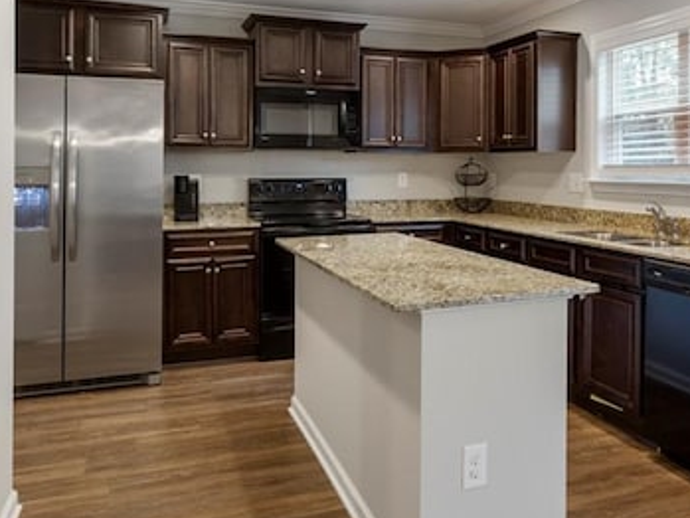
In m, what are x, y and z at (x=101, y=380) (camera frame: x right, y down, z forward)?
(-1.44, 0.71, 4.03)

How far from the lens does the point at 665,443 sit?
2882 mm

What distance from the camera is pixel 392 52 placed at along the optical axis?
16.0 feet

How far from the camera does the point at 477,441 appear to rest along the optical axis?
1.96 metres

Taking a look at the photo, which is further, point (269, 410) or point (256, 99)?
point (256, 99)

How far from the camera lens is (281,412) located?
353cm

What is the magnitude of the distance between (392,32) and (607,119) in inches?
75.6

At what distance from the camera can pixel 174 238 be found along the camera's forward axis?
4.22 metres

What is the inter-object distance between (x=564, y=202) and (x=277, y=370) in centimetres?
225

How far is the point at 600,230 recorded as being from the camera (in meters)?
4.04

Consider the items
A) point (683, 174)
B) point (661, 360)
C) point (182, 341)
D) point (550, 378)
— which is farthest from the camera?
point (182, 341)

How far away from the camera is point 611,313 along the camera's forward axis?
3193 mm

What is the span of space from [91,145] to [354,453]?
233cm

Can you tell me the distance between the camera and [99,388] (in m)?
3.98

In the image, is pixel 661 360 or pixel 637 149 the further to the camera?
pixel 637 149

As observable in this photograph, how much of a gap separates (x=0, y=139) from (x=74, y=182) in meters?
1.55

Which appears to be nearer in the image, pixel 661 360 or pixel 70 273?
pixel 661 360

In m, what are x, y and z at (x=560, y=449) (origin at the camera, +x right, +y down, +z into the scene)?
(0.67, 0.58, 2.06)

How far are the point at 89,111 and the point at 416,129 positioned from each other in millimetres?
2390

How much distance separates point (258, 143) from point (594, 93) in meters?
2.32

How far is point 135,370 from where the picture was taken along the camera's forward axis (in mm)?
4017

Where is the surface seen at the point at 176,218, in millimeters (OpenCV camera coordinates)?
(-1160, -290, 4598)

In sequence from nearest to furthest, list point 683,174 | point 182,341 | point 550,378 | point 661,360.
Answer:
point 550,378 → point 661,360 → point 683,174 → point 182,341
